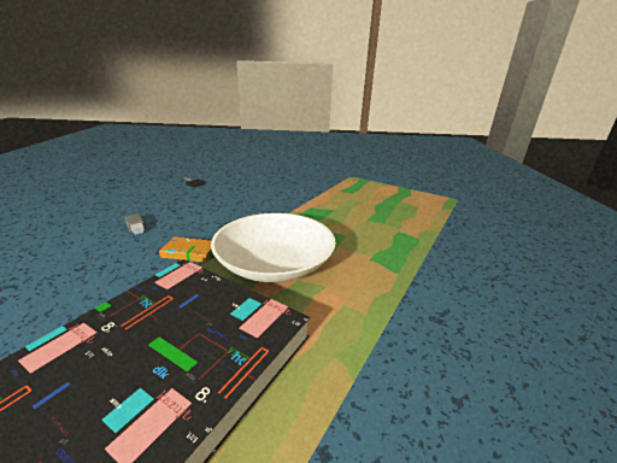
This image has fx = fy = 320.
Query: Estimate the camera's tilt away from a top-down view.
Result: 62 degrees
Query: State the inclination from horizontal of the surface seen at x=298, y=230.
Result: 46 degrees
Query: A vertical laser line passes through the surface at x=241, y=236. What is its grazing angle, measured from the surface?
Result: 46 degrees
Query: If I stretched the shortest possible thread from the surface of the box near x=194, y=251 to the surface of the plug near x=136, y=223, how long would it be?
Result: 52 millimeters
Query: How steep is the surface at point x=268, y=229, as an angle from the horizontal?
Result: 44 degrees
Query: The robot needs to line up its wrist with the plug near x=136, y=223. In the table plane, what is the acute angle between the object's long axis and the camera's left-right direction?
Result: 55 degrees
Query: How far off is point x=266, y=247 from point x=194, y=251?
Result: 80 millimeters
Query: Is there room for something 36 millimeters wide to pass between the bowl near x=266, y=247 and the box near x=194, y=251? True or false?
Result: false
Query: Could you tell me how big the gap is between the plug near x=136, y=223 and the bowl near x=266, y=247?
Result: 117 millimeters
